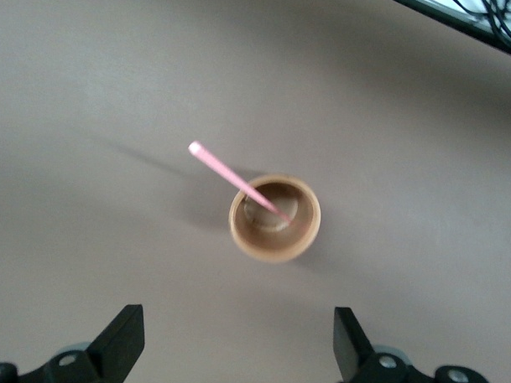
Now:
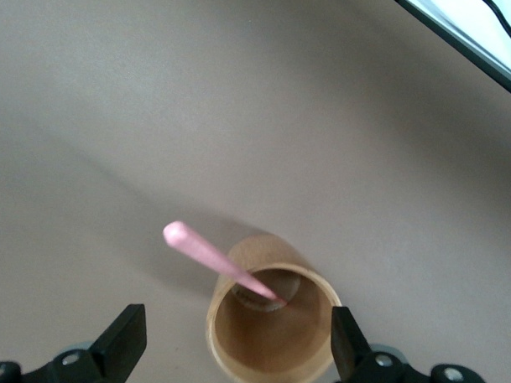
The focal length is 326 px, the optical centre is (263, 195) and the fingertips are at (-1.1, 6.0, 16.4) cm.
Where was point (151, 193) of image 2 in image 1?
[174, 162]
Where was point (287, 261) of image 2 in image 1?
[279, 176]
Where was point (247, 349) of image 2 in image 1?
[263, 246]
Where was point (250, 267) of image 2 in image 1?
[252, 182]
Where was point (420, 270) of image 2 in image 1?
[391, 179]
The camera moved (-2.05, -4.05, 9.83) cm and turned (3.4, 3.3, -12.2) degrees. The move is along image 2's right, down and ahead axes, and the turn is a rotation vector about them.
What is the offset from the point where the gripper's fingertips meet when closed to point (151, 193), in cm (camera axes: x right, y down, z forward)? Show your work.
Match in image 1: (174, 162)
Lens distortion: small
Corrected for the turn = (174, 162) rotated by (-3.4, -3.3, 12.2) degrees = (161, 161)
Disparity in y = 161 - 193 = -32 px
Pixels from centre = 161 - 195 = -34 px
Depth = (focal length * move down - pixels from centre * move ahead) / disparity = (326 * (-4.05) - (-34) * 9.83) / (-32) = (-1320.3 - (-334.22)) / (-32) = -986.08 / (-32) = 30.8 cm
Right of the camera = (x - centre x) * depth / focal length = (151 - 263) * 30.8 / 326 = -10.6 cm
Down from the camera = (y - centre y) * depth / focal length = (193 - 195) * 30.8 / 326 = -0.2 cm
Offset = (right, down, depth) - fingertips = (-10.6, -0.2, 30.8) - (-1.1, 6.0, 16.4) = (-9.5, -6.2, 14.4) cm
Between the fingers? no
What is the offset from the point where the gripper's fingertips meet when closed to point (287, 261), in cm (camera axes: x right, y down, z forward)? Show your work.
Match in image 1: (279, 176)
Lens distortion: small
Corrected for the turn = (279, 176) rotated by (-3.4, -3.3, 12.2) degrees = (262, 197)
Disparity in y = 197 - 261 = -64 px
Pixels from centre = 197 - 195 = 2 px
Depth = (focal length * move down - pixels from centre * move ahead) / disparity = (326 * (-4.05) - 2 * 9.83) / (-64) = (-1320.3 - 19.66) / (-64) = -1339.96 / (-64) = 20.9 cm
Right of the camera = (x - centre x) * depth / focal length = (287 - 263) * 20.9 / 326 = 1.5 cm
Down from the camera = (y - centre y) * depth / focal length = (261 - 195) * 20.9 / 326 = 4.2 cm
Offset = (right, down, depth) - fingertips = (1.5, 4.2, 20.9) - (-1.1, 6.0, 16.4) = (2.6, -1.8, 4.5) cm
Between the fingers? no
